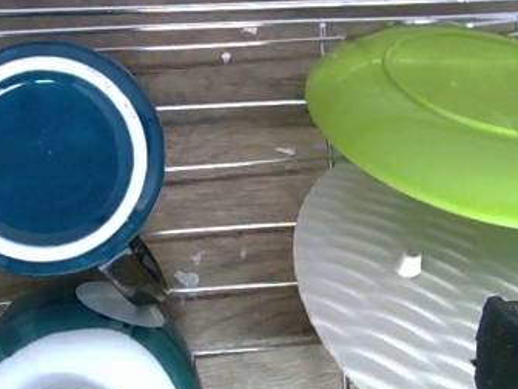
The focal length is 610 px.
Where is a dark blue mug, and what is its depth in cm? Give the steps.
Location: (48, 152)
Edges: (44, 42), (46, 275)
Apparent size = √((46 - 44)² + (275 - 42)²) = 233 px
True size ≈ 8.0 cm
Distance = focal length × true size / apparent size = 610 × 8.0 / 233 = 20.9 cm
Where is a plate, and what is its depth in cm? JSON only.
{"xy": [492, 128], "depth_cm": 23.0}
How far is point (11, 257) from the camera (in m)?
0.204
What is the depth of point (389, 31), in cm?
27.6
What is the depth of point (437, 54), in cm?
26.1
